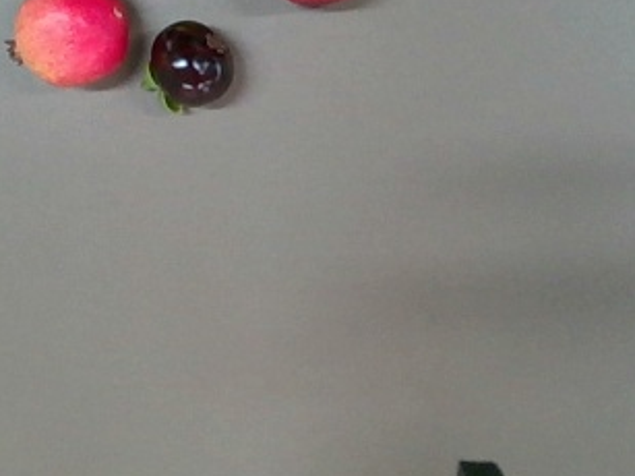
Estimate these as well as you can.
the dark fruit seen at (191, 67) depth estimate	21.8 inches
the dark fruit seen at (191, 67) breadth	2.2 inches
